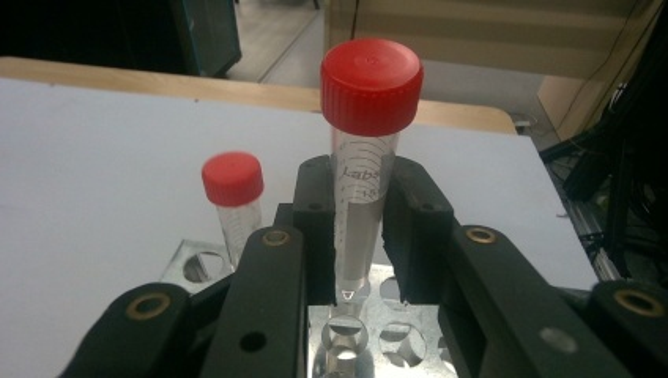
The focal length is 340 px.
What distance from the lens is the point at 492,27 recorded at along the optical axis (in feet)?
4.276

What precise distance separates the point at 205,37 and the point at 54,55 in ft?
2.210

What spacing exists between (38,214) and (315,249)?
31.1 centimetres

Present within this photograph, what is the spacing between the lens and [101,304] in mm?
223

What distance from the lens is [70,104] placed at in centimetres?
40.8

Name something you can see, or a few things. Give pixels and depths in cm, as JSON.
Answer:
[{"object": "perforated metal tube rack", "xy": [371, 331], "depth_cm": 13.8}]

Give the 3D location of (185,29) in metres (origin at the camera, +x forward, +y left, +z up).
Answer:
(1.433, 0.625, 0.672)

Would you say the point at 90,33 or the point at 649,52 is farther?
the point at 90,33

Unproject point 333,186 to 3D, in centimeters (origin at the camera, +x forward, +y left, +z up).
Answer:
(8.7, 0.0, 0.1)

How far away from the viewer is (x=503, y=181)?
0.327 metres

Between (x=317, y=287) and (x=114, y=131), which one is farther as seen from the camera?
(x=114, y=131)

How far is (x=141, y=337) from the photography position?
51 mm

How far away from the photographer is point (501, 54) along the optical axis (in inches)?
53.43

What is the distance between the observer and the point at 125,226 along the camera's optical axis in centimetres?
27.2

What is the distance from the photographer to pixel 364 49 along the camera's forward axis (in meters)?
0.067

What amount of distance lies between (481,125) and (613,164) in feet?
3.307

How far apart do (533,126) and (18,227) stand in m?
1.912

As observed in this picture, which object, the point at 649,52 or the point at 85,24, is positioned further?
the point at 85,24
